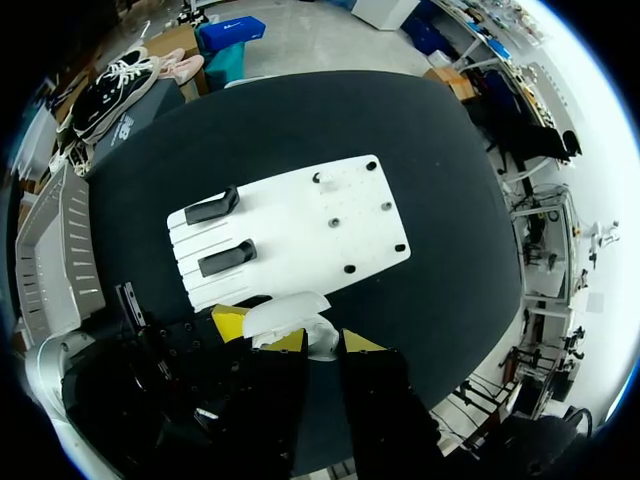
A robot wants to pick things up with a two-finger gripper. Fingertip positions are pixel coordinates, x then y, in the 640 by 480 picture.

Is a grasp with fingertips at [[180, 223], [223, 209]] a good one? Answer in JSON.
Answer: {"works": false, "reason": "finger_hits_object"}

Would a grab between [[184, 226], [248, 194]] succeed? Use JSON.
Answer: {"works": true}

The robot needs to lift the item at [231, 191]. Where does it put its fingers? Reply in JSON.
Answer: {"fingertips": [[210, 194], [221, 227]]}

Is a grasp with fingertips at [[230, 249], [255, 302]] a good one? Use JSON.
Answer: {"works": false, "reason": "blocked"}

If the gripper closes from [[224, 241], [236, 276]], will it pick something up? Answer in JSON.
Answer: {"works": true}

